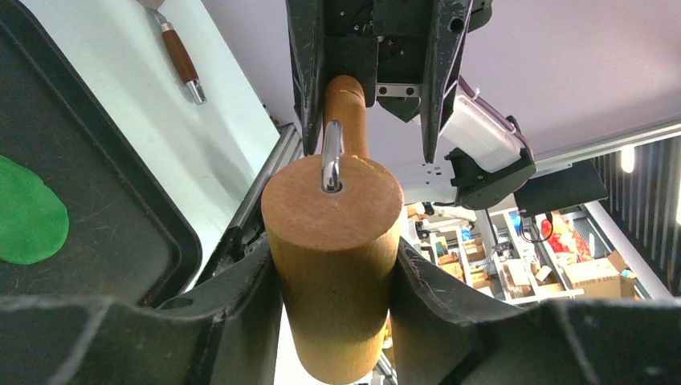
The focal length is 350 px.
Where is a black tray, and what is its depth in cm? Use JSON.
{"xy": [128, 257], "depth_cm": 37.6}
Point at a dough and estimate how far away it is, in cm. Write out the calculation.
Location: (34, 216)
Edge pixels: (34, 173), (34, 262)
Apparent size = 262 - 173 = 89 px
Physical size ≈ 7.9 cm
Depth = focal length × physical size / apparent size = 350 × 7.9 / 89 = 31.1 cm
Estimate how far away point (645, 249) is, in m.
3.783
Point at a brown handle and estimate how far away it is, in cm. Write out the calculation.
Location: (181, 58)
Edge pixels: (166, 30), (191, 80)
Apparent size = √((191 - 166)² + (80 - 30)²) = 56 px
Physical size ≈ 7.8 cm
Depth = focal length × physical size / apparent size = 350 × 7.8 / 56 = 48.8 cm
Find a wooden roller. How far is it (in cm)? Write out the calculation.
Location: (332, 230)
Edge pixels: (270, 247), (398, 216)
Apparent size = √((398 - 270)² + (247 - 216)²) = 132 px
Physical size ≈ 3.5 cm
Depth = focal length × physical size / apparent size = 350 × 3.5 / 132 = 9.3 cm
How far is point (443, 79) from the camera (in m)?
0.196
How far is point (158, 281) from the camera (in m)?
0.402
